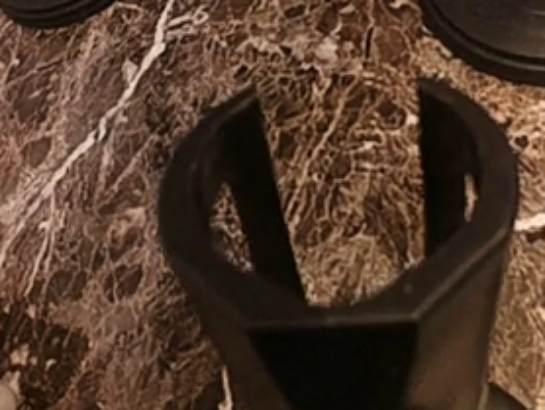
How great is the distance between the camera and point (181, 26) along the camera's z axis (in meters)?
0.317

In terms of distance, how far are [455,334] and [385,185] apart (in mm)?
197

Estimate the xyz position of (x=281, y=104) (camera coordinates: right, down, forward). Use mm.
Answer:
(4, -43, 286)

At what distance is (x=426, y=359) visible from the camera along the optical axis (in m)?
0.064

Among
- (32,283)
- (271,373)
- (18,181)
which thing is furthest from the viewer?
(18,181)

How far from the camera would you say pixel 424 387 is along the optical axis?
0.220ft

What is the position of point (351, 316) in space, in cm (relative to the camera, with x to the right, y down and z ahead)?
(0.7, 1.0, 6.1)

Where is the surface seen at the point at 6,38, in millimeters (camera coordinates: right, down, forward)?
(-149, -88, 346)

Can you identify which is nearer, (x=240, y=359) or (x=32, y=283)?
(x=240, y=359)

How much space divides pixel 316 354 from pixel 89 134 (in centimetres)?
26.2

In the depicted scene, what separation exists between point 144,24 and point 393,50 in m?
0.126

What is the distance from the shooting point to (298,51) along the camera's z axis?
29.4 cm

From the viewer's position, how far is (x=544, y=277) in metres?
0.231

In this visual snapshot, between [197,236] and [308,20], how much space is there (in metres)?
0.244

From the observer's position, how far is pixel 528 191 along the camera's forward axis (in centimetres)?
24.5

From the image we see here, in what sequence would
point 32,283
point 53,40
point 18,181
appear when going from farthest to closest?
point 53,40 → point 18,181 → point 32,283

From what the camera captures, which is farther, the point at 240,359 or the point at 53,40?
the point at 53,40

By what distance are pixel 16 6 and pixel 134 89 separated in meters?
0.093

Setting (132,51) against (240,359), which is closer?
(240,359)

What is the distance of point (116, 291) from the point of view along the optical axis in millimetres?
273

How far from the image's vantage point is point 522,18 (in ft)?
0.827

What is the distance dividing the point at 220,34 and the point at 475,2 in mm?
119

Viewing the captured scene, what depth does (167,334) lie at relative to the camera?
0.261 metres
